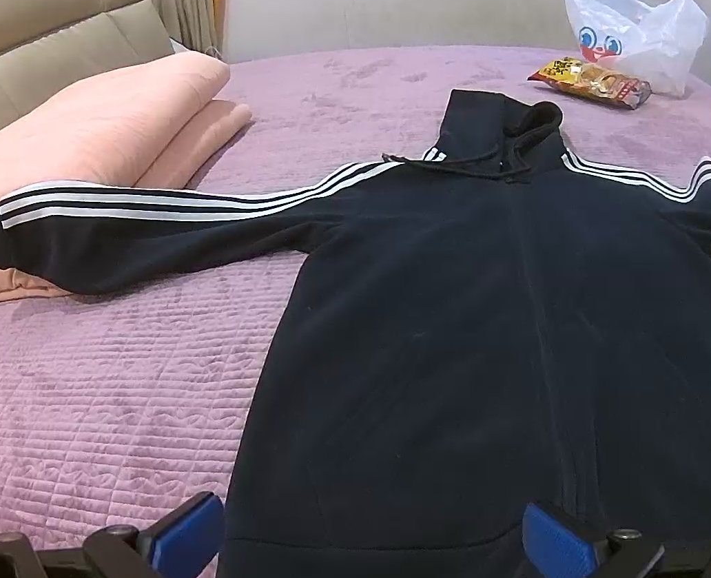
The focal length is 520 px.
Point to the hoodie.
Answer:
[517, 332]

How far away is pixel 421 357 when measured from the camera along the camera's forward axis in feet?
1.40

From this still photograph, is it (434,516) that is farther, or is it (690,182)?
(690,182)

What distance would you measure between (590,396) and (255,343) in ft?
0.99

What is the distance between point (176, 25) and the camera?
6.909 ft

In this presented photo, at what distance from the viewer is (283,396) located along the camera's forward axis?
403mm

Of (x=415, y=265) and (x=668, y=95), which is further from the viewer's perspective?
(x=668, y=95)

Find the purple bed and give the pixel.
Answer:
(34,415)

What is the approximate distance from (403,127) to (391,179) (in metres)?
0.27

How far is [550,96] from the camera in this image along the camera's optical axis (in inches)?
41.65

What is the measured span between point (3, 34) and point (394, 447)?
1391mm

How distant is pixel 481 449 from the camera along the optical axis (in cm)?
34.6

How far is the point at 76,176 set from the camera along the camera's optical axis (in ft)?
1.90

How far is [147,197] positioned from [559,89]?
36.65 inches

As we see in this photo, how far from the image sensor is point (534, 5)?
1.96 meters

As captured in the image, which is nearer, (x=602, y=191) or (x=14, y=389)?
(x=14, y=389)

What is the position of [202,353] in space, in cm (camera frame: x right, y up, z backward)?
(-14.7, -5.8, -47.8)

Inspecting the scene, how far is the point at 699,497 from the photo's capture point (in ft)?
0.93

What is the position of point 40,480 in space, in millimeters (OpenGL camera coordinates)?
(-282, -156, -369)
